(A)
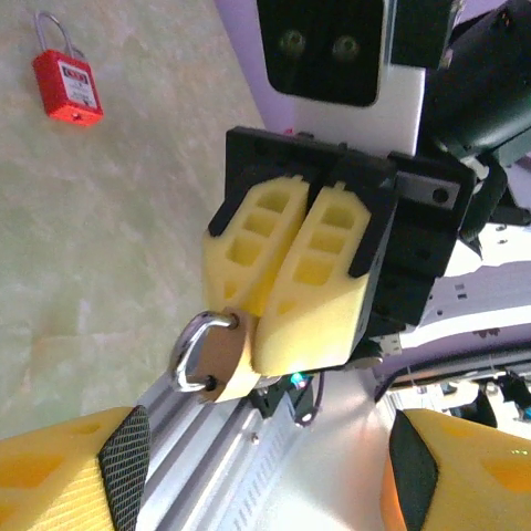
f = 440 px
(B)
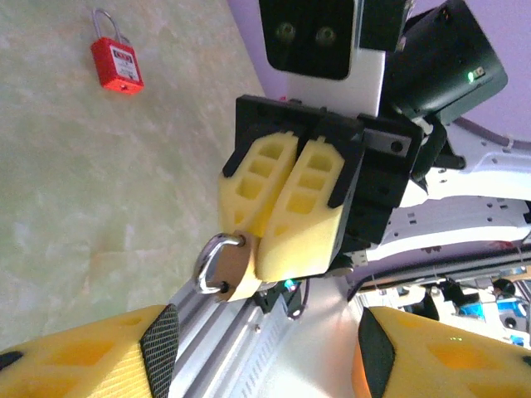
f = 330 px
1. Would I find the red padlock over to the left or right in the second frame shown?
left
